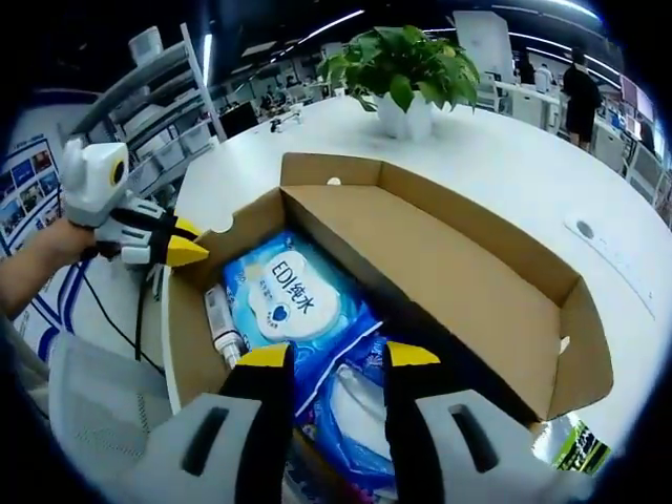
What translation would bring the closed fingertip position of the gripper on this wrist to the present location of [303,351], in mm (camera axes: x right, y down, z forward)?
(-36, 22, 25)

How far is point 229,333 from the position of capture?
0.607 feet

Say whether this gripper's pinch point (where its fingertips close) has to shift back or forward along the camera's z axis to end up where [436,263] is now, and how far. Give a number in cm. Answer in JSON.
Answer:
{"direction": "forward", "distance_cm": 2.0}

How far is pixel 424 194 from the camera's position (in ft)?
0.831

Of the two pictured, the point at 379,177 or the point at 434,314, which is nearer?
the point at 434,314

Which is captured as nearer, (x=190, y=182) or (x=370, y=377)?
(x=370, y=377)

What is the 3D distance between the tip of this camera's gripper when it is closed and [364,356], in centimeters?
1.5

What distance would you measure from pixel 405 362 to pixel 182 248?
0.211 m

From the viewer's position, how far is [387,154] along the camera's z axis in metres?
0.434

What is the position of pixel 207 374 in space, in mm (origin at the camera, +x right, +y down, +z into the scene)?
(-105, 103, 136)

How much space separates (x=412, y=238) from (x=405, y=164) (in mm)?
272

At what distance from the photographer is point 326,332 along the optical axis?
6.18 inches

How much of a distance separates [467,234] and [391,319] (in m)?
0.146

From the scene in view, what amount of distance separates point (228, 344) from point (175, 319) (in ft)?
0.184

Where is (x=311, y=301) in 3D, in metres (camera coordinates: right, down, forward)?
(-0.021, 0.044, 0.176)

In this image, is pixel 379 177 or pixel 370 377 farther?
pixel 379 177

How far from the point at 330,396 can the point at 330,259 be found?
4.62 inches

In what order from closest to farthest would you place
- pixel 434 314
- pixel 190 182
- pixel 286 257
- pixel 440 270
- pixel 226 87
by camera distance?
pixel 434 314 → pixel 440 270 → pixel 286 257 → pixel 190 182 → pixel 226 87

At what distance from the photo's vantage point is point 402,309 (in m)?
0.120

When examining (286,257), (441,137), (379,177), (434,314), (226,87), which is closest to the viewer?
(434,314)

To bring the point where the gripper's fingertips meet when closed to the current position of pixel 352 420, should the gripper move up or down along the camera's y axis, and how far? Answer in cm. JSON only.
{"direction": "down", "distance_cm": 4.8}

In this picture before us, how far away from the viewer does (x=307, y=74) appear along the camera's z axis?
16.010 feet

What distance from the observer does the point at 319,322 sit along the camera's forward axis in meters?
0.161

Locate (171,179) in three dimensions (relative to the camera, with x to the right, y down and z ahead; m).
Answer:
(-1.606, -0.674, 1.638)

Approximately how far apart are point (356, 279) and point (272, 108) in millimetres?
6119

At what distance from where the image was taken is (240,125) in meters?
2.055

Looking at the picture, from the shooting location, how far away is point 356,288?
0.551 feet
